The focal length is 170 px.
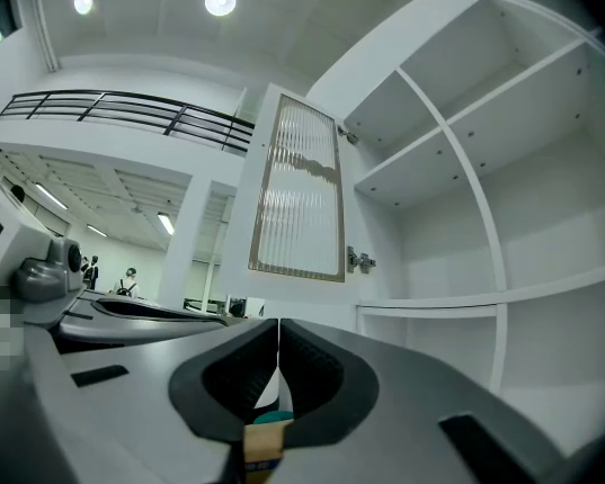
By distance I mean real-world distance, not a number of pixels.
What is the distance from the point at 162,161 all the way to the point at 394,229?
2.105 metres

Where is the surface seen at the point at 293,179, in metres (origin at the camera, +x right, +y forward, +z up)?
(-0.019, 0.370, 0.141)

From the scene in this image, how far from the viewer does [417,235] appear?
1.640 feet

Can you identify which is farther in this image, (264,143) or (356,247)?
(356,247)

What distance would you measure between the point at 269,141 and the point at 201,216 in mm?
1476

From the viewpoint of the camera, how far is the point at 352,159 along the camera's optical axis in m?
0.512

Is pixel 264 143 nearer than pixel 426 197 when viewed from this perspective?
Yes

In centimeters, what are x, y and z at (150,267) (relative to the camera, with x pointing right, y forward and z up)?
(-423.7, 367.7, -75.0)

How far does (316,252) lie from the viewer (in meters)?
0.354

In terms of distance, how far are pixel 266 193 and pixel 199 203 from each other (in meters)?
1.514

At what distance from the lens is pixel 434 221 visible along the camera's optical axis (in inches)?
18.08

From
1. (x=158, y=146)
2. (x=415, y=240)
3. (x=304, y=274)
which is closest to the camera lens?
(x=304, y=274)

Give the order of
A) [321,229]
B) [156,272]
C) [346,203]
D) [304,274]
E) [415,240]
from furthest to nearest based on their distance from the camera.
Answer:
[156,272] → [415,240] → [346,203] → [321,229] → [304,274]

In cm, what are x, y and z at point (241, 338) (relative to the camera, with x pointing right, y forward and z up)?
(-3.0, 7.8, -5.0)

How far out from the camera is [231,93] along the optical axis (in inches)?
95.55

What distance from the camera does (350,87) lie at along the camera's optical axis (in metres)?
0.975

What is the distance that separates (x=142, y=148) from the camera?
4.050 feet

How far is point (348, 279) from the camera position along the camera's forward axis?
14.99 inches

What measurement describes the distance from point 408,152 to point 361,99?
1.080ft

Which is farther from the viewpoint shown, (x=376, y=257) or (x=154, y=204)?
(x=154, y=204)

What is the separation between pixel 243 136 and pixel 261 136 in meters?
2.370

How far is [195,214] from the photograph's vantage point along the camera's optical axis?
1.438m

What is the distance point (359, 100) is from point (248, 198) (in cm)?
54.0
